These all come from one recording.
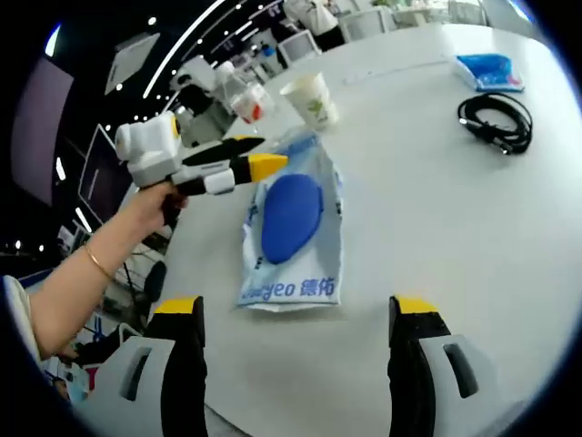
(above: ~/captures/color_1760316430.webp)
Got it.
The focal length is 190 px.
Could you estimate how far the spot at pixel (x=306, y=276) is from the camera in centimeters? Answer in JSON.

{"value_cm": 14.9}

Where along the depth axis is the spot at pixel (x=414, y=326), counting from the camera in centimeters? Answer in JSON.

{"value_cm": 6.7}

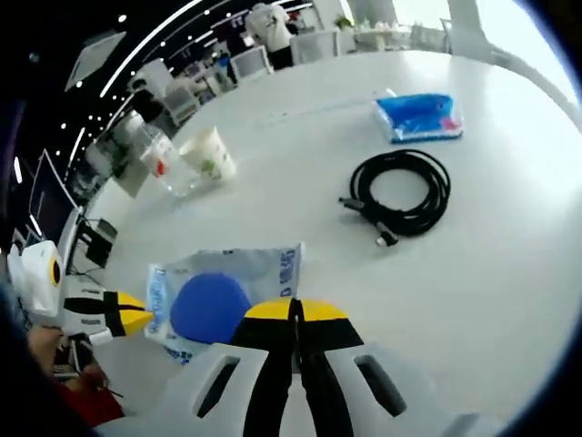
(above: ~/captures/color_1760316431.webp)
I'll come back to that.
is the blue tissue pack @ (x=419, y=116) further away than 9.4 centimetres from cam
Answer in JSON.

{"value": true}

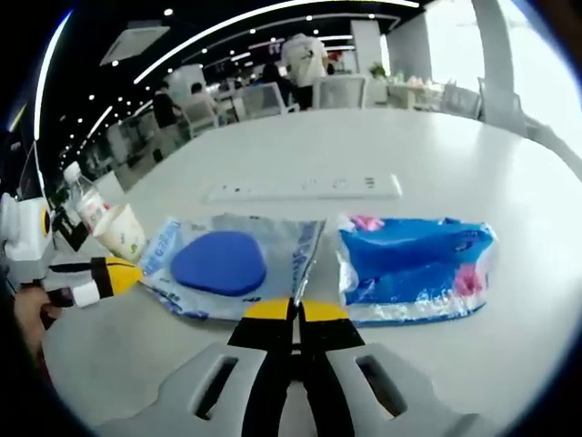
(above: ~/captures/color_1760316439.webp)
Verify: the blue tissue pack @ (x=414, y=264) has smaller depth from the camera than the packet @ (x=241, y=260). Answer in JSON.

{"value": true}

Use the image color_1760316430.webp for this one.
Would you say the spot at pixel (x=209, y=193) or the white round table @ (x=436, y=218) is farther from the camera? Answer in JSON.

{"value": "spot at pixel (x=209, y=193)"}

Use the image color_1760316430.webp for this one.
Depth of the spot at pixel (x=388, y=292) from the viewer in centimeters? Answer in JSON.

{"value_cm": 11.7}

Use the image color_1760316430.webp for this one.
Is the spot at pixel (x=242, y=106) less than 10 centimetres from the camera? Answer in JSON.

{"value": false}

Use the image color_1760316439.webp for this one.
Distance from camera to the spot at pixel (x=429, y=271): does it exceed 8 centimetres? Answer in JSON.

{"value": true}

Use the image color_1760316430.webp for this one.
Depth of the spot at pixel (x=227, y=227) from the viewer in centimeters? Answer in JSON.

{"value_cm": 27.7}

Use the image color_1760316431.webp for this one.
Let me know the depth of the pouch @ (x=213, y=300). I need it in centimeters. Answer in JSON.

{"value_cm": 15.5}

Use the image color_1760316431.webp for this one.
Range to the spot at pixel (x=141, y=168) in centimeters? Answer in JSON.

{"value_cm": 312.5}

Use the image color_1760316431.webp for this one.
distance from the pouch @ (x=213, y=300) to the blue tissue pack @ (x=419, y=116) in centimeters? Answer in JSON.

{"value_cm": 34.1}

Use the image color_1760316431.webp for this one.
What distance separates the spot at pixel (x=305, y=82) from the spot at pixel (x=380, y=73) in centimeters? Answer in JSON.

{"value_cm": 22.3}

